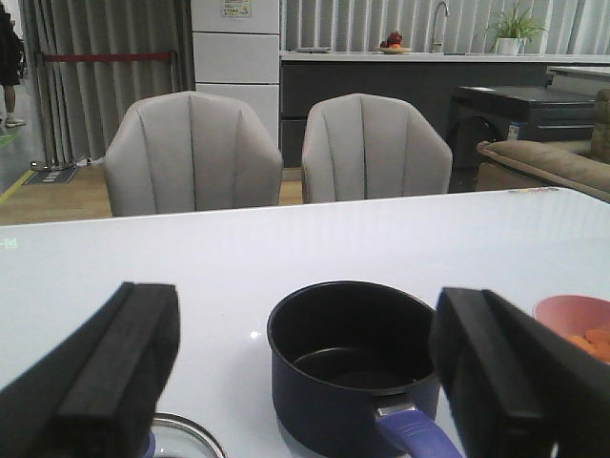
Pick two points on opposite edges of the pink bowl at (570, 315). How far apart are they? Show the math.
Real size ≈ 4.4 cm
Edges: (571, 295), (571, 334)
Apparent size = 334 − 295 = 39 px
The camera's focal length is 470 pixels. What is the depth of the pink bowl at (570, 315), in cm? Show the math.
Depth = focal length × real size / apparent size = 470 × 4.4 / 39 = 53.0 cm
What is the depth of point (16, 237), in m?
0.798
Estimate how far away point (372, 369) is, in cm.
50.9
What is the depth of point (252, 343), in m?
0.548
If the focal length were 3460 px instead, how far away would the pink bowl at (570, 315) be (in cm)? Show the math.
Depth = focal length × real size / apparent size = 3460 × 4.4 / 39 = 390.4 cm
